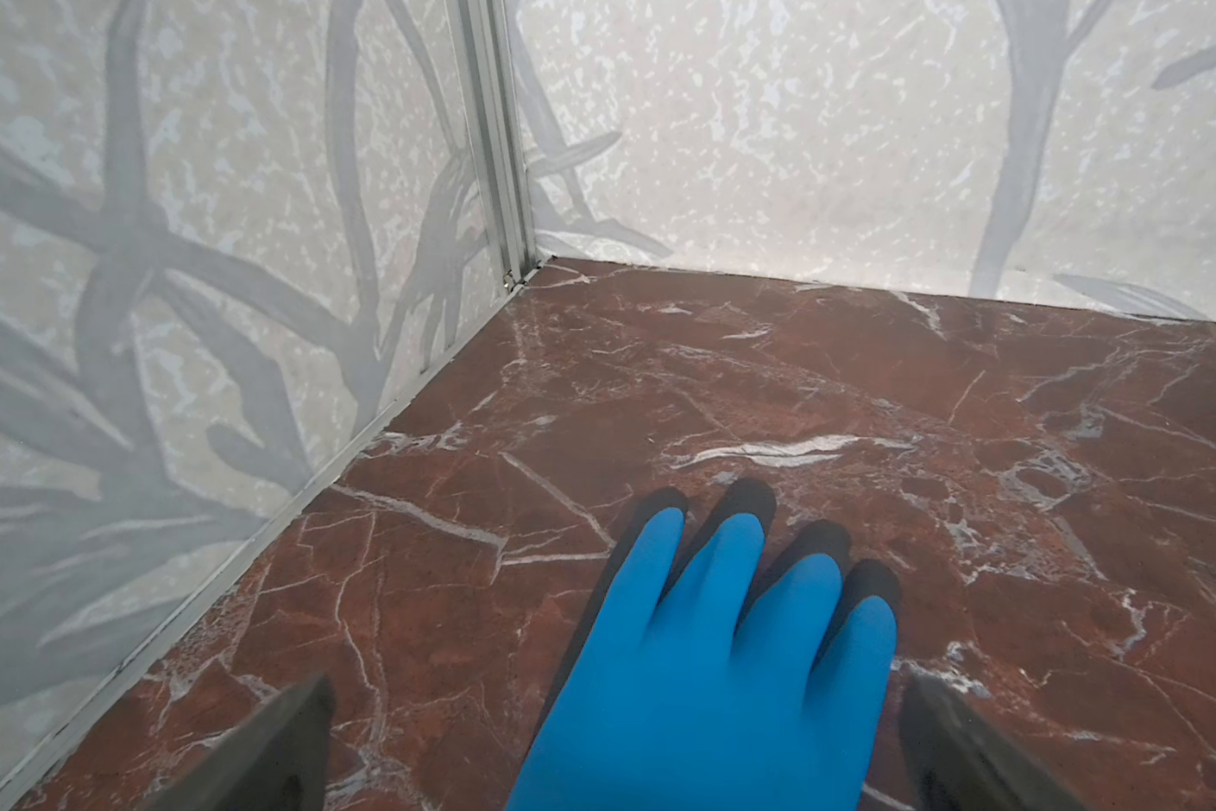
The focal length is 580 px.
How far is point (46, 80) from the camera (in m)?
0.23
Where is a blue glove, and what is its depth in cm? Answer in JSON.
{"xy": [702, 745], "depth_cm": 16.9}
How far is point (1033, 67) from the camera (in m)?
0.37
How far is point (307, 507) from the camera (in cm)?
29.0
